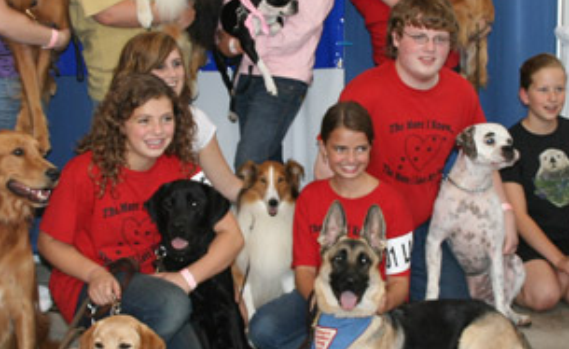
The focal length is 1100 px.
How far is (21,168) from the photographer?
10.8ft

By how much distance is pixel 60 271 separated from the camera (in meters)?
3.58

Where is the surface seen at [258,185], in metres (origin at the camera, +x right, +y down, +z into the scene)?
(-0.09, 0.04, 3.97)

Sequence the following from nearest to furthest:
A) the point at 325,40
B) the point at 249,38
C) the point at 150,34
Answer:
the point at 150,34, the point at 249,38, the point at 325,40

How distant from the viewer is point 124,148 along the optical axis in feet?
11.6

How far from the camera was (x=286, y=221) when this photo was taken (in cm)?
391

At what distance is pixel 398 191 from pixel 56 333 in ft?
4.49

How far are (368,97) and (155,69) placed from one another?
0.78m

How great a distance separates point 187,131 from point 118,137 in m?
0.25

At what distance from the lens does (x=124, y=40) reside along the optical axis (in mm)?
4232

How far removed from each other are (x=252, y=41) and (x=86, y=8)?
0.71m

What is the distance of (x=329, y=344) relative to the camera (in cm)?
326

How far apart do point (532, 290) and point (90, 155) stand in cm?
183

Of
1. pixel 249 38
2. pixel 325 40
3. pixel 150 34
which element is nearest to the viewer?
pixel 150 34

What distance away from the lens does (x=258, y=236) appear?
390cm

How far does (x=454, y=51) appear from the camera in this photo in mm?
4513

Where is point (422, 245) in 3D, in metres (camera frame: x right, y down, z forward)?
(0.52, 0.27, 4.13)

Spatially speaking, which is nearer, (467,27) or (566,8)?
(467,27)

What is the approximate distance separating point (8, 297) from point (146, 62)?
89 cm

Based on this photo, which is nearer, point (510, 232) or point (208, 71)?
point (510, 232)

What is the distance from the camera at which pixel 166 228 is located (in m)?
3.43

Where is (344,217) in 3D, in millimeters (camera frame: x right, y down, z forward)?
(182, 129, 3345)
